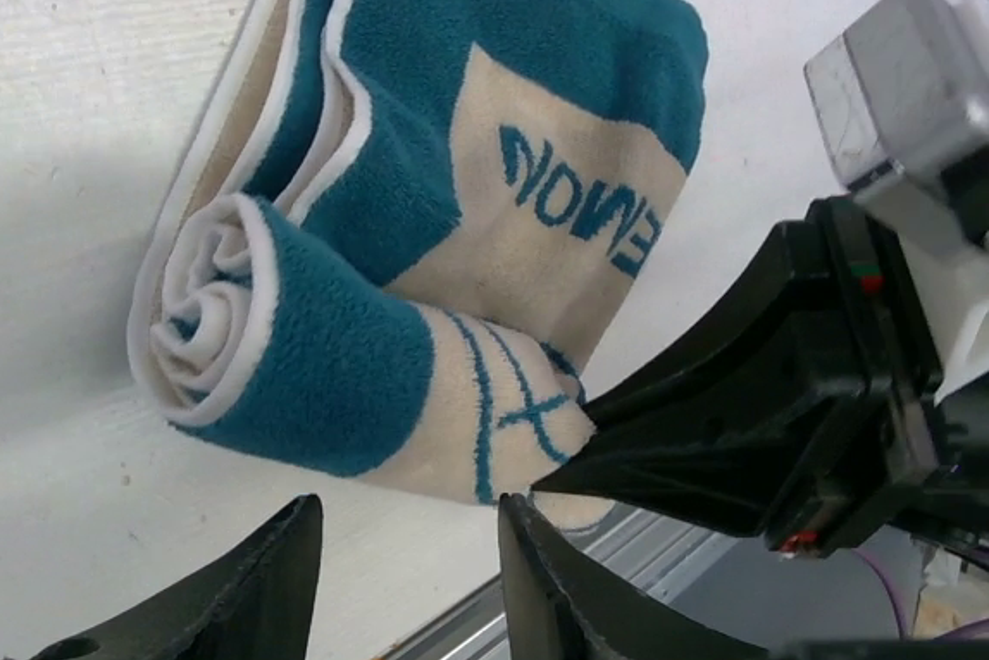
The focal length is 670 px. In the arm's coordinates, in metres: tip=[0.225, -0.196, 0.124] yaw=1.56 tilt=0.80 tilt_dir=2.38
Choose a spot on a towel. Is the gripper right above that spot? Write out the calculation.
Towel: pixel (516, 211)
Going straight down, the gripper lands at: (355, 461)
Gap right in the image ≈ 0.098 m
Gap up in the image ≈ 0.058 m
Image right, in the arm's axes = (cos(yaw), sin(yaw)) = (cos(1.56), sin(1.56)) = (0.011, 1.000)
Image up, in the arm's axes = (-sin(yaw), cos(yaw)) = (-1.000, 0.011)
Move = gap right * image right + gap up * image up = 0.098 * (0.011, 1.000) + 0.058 * (-1.000, 0.011) = (-0.057, 0.099) m
Goal = tip + move = (0.225, -0.196) + (-0.057, 0.099) = (0.168, -0.097) m
Distance to move = sqrt((-0.057)^2 + 0.099^2) = 0.114 m
Lined up (within 0.02 m)? 0.114 >= 0.02, so no
